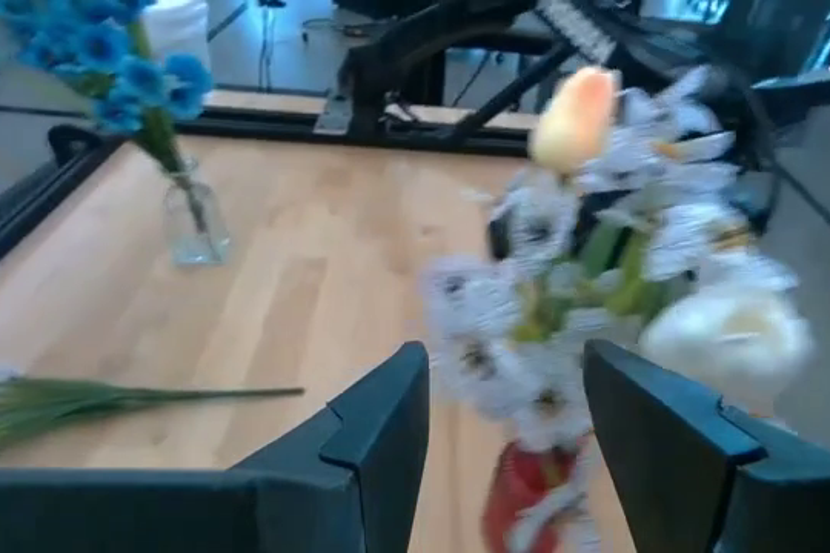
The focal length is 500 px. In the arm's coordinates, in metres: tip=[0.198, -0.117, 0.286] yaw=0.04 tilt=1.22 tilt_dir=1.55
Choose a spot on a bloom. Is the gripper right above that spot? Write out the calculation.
Bloom: pixel (100, 40)
Spot straight below the gripper: below the image
Gap right in the image ≈ -0.281 m
Gap up in the image ≈ 0.339 m
Image right, in the arm's axes = (cos(yaw), sin(yaw)) = (cos(0.04), sin(0.04)) = (0.999, 0.040)
Image up, in the arm's axes = (-sin(yaw), cos(yaw)) = (-0.040, 0.999)
Move = gap right × image right + gap up × image up = -0.281 × (0.999, 0.040) + 0.339 × (-0.040, 0.999) = (-0.294, 0.327) m
Target = tip + move = (0.198, -0.117) + (-0.294, 0.327) = (-0.096, 0.210) m
Length of the move = √((-0.294)² + 0.327²) = 0.440 m
Lined up (within 0.02 m)? 0.440 ≥ 0.02, so no
